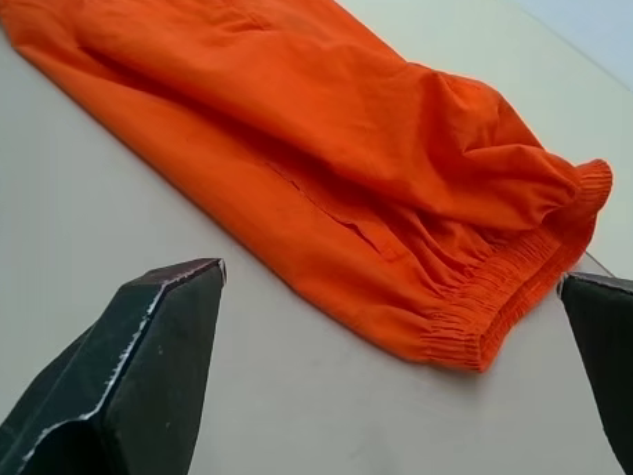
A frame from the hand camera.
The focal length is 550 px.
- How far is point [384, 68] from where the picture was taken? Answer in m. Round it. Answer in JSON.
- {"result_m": 0.30}
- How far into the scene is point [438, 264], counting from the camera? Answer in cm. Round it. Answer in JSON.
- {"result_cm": 28}
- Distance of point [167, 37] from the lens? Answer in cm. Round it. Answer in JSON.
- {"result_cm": 31}
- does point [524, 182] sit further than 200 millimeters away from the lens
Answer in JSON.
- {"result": true}
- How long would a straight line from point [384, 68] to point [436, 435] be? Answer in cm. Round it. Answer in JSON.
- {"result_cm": 19}
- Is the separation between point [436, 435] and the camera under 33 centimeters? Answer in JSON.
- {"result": true}
